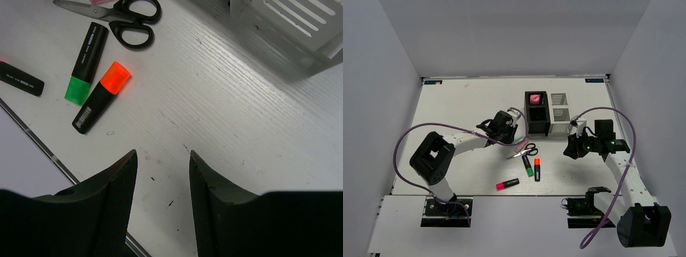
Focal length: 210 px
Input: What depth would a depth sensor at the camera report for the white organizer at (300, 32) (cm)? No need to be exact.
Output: 18
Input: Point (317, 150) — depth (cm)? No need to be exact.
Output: 22
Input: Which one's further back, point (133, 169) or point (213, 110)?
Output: point (213, 110)
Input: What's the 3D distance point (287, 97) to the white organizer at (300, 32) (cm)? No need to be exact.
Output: 7
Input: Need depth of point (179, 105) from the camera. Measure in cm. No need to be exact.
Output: 25
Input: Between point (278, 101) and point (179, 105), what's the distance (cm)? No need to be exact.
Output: 11
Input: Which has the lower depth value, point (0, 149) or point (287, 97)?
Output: point (287, 97)
